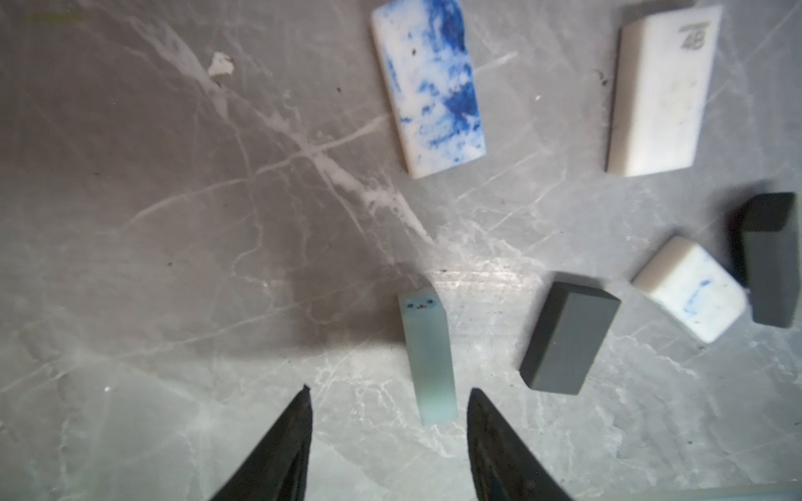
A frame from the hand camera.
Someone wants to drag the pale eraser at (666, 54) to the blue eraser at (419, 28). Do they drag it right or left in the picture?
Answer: Left
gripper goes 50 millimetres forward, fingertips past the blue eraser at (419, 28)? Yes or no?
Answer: Yes
